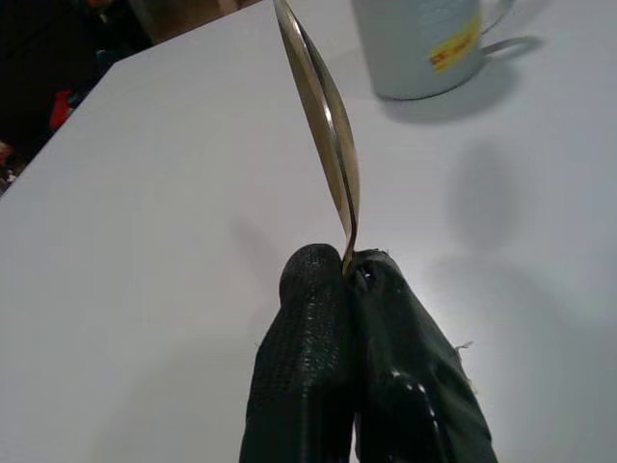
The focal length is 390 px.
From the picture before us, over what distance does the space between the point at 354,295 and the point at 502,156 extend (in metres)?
0.167

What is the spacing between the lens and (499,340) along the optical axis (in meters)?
0.146

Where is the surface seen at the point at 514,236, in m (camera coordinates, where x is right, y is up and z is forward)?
(0.089, -0.002, 0.173)

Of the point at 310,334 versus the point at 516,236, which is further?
the point at 516,236

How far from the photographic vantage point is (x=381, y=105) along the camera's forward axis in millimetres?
273

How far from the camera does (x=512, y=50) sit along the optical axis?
0.263m

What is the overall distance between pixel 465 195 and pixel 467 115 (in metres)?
0.068

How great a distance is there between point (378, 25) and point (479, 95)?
7.7 centimetres

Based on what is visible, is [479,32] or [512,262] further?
[479,32]

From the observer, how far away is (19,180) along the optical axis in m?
0.421

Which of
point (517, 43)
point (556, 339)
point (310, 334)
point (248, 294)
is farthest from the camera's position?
point (517, 43)

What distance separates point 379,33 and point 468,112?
0.072 m

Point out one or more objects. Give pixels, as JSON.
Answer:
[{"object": "shiny spoon", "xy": [322, 116]}]

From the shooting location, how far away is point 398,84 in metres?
0.257

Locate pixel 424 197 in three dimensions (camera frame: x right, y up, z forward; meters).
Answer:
(0.059, 0.018, 0.205)

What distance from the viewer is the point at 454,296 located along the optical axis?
16.4 cm

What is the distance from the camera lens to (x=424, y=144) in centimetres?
23.2

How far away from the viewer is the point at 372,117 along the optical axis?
26.7 centimetres
